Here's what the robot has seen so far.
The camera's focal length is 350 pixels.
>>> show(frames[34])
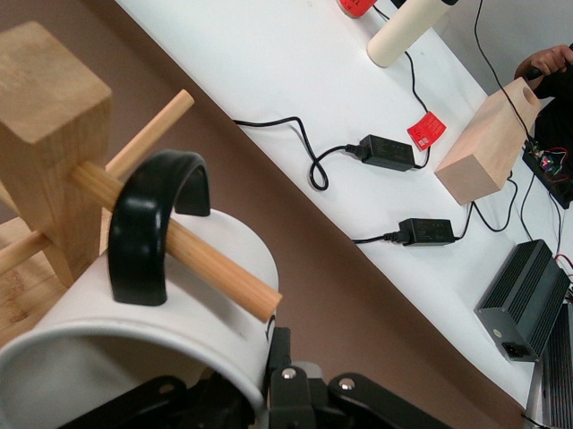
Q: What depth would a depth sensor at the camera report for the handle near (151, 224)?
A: 0.094 m
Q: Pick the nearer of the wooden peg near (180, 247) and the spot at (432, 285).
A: the wooden peg near (180, 247)
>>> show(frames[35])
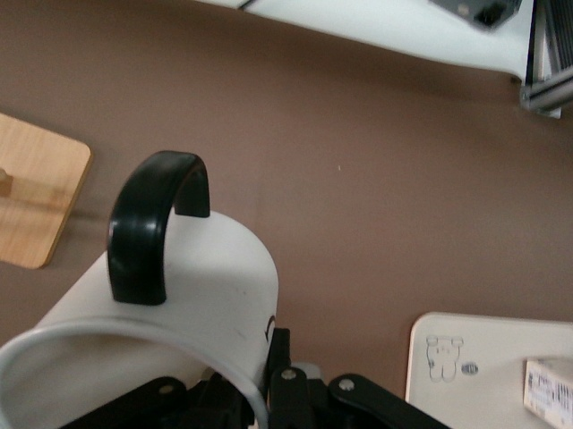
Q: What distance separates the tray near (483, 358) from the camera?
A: 0.514 m
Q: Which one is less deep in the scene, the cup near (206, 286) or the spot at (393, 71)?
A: the cup near (206, 286)
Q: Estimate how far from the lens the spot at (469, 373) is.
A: 0.507 m
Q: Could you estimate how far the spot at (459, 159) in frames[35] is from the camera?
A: 0.530 m
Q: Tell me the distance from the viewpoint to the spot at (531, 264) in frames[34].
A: 0.697 m
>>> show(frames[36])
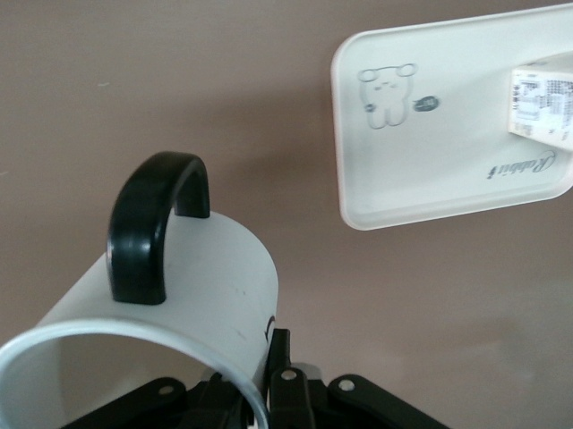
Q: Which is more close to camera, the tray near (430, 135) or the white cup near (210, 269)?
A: the white cup
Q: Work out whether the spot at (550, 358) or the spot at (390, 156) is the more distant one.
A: the spot at (550, 358)
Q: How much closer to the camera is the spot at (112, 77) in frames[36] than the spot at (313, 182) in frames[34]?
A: 0.233 m
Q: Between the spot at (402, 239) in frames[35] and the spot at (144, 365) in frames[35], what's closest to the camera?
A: the spot at (144, 365) in frames[35]
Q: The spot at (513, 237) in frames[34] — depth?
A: 0.799 m
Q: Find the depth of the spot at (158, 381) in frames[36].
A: 0.111 m
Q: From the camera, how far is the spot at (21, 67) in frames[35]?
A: 0.423 m
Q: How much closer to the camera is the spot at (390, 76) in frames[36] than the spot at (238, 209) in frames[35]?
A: 0.105 m
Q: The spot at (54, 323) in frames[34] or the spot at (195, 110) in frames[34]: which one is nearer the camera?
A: the spot at (54, 323) in frames[34]
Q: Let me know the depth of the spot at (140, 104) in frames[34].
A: 0.452 m
